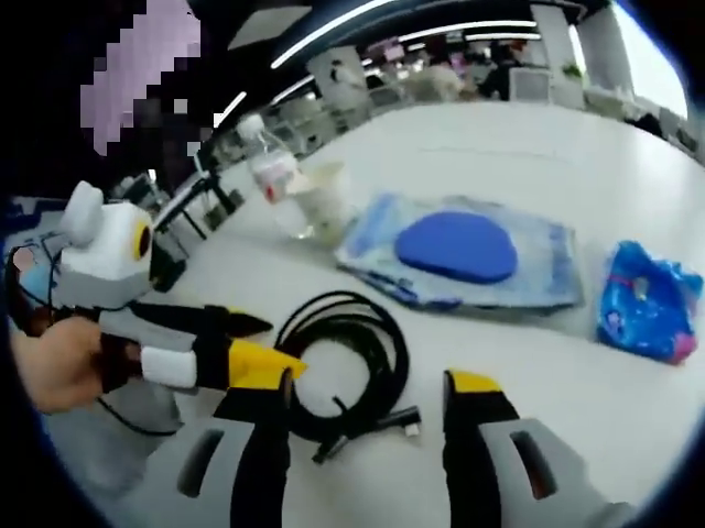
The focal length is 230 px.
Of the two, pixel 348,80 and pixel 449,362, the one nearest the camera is pixel 449,362.
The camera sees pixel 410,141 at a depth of 48 centimeters.
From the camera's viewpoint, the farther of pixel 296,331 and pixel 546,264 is pixel 296,331.
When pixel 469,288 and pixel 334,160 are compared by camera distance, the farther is pixel 334,160.
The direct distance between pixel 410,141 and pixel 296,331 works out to 48 centimeters.
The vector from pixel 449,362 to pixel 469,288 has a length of 6 centimeters.
